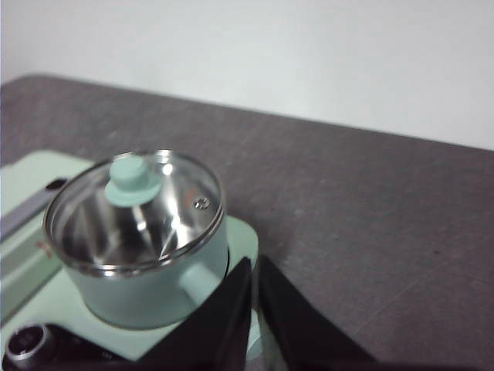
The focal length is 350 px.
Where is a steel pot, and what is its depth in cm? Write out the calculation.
Position in the image: (155, 263)
Opposite edges: (73, 280), (222, 191)
Size in the image = sqrt((222 - 73)^2 + (280 - 191)^2) = 174 px
True size: about 14.6 cm
Depth = focal length * true size / size in the image = 350 * 14.6 / 174 = 29.4 cm
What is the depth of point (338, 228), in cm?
49.7
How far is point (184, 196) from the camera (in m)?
0.318
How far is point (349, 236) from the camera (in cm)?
48.4
